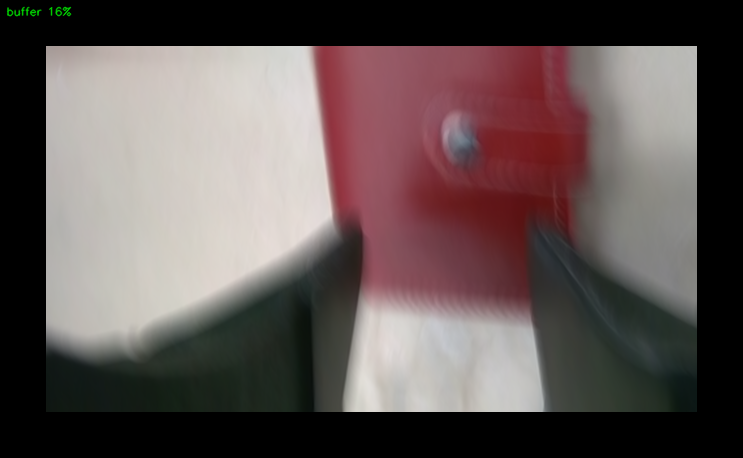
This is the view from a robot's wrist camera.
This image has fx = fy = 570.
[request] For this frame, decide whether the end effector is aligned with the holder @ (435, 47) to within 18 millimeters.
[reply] No.
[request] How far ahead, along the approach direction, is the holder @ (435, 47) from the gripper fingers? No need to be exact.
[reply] About 39 millimeters along the axis.
